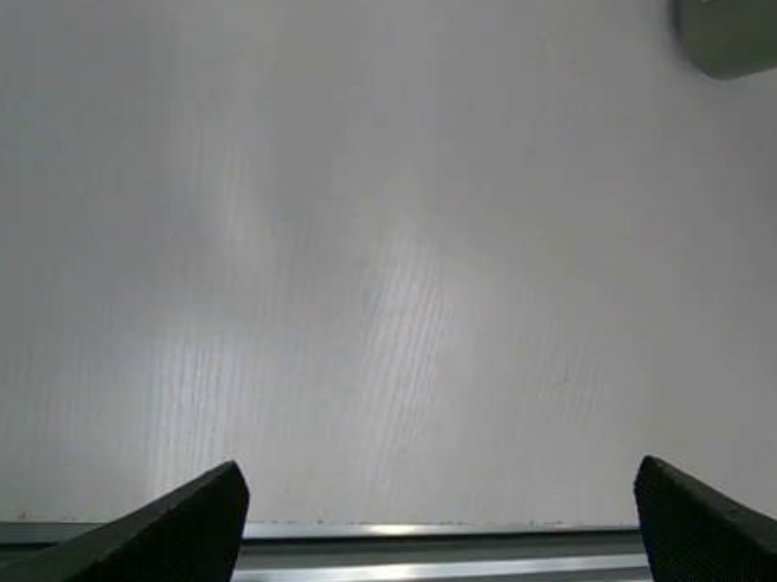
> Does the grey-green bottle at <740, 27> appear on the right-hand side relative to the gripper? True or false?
true
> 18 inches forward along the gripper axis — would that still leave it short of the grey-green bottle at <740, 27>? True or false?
false
